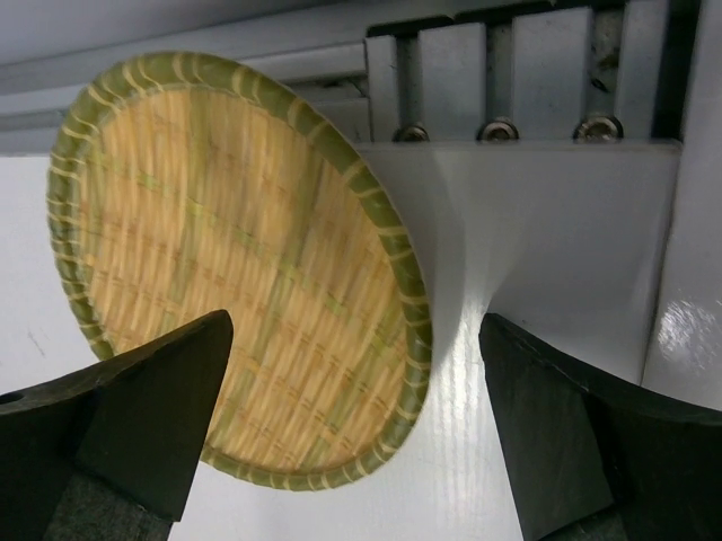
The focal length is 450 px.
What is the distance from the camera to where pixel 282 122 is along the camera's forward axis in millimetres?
139

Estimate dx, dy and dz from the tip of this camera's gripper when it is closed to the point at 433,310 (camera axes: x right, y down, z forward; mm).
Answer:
(28, -3, 9)

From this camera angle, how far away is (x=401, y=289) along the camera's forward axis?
0.135 meters

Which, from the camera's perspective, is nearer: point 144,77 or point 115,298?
point 144,77

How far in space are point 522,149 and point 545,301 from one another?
4.8 cm

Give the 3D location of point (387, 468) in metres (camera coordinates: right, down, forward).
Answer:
(0.008, 0.090, 0.197)

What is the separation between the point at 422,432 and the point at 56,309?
22.7 cm

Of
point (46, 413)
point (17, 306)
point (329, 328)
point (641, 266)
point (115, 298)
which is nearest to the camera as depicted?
point (46, 413)

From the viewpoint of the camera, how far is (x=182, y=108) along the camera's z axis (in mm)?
151

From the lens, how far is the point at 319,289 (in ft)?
0.530

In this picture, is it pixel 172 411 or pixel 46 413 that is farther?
pixel 172 411

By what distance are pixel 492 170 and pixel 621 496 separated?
9.4cm

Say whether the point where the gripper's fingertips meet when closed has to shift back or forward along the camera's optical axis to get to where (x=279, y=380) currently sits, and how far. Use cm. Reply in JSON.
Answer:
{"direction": "forward", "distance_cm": 3.6}

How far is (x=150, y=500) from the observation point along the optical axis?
0.096 metres

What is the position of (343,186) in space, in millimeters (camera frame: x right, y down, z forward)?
(-8, -26, 140)

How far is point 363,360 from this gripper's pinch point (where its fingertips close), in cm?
2.0

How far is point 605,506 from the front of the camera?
7.0 centimetres

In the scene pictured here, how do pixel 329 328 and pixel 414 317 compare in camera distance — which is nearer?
pixel 414 317

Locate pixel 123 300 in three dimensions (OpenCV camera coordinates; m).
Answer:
(-0.112, 0.015, 0.200)

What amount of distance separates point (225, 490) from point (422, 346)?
18.6cm

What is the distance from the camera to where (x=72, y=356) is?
0.273 m

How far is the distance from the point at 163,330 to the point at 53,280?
10.6 centimetres

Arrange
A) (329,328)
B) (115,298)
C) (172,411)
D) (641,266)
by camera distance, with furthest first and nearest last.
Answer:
(115,298), (329,328), (641,266), (172,411)

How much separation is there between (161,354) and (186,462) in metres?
0.033

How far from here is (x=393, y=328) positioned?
15.1 cm

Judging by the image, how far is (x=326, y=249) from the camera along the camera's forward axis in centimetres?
15.4

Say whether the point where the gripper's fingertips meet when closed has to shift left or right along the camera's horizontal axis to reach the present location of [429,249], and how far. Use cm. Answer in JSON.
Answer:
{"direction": "right", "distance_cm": 2.6}
